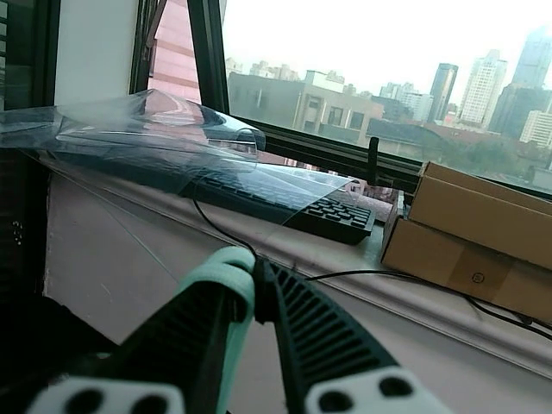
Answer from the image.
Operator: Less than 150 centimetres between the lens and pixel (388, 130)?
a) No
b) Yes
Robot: b
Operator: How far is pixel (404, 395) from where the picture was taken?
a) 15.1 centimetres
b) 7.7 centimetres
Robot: b
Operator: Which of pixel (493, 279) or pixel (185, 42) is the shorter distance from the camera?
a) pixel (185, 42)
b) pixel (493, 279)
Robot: b
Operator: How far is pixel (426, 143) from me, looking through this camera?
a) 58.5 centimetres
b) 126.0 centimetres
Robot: a
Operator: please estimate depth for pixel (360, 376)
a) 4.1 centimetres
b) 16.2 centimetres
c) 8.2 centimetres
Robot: c
